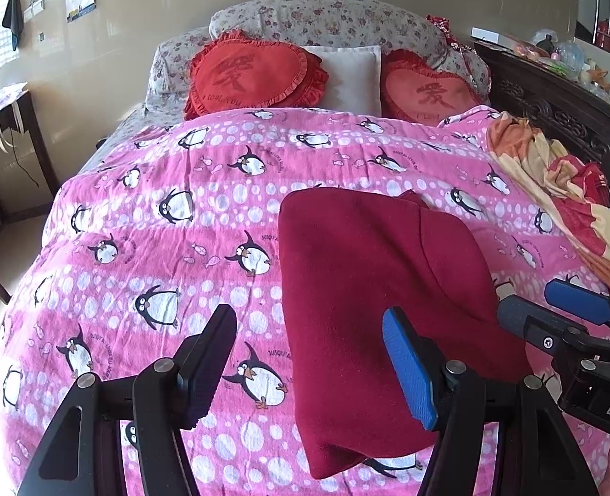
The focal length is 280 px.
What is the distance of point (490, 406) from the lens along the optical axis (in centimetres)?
6.1

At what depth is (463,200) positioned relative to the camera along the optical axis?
329 millimetres

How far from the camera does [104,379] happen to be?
198mm

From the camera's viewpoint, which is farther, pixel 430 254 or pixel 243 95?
pixel 243 95

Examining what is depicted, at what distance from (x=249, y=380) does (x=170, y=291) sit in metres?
0.131

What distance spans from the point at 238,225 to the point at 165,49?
877 millimetres

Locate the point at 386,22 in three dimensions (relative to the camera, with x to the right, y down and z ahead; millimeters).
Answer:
(294, -813, 748)

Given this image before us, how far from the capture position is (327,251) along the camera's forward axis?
0.791 feet

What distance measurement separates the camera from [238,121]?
0.417 meters

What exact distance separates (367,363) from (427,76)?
1009 mm

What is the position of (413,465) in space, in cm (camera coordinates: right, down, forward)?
(8.7, 17.6, 16.5)

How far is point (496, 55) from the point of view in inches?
35.08

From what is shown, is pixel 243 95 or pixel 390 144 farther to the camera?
pixel 243 95

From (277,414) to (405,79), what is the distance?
0.999m

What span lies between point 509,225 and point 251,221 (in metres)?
0.383

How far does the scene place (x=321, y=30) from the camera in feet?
2.460

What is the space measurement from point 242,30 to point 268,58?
243mm

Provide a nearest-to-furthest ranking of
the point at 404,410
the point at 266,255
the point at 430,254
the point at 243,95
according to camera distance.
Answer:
1. the point at 404,410
2. the point at 430,254
3. the point at 266,255
4. the point at 243,95

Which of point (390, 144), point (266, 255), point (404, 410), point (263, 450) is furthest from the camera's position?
point (390, 144)

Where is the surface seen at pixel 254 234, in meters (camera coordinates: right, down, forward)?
(-0.060, -0.016, 0.330)

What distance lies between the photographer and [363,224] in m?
0.256

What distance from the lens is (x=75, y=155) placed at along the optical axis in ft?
3.865

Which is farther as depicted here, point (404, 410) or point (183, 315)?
point (183, 315)
